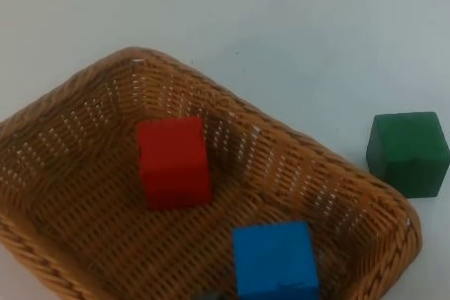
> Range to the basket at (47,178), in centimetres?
48.4
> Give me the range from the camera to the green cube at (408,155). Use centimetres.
45.1
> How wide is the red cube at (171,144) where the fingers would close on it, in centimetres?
4.8
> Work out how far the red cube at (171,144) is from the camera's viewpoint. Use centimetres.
44.7
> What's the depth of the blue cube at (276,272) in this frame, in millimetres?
376
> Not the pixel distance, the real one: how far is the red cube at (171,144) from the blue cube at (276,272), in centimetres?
13.1
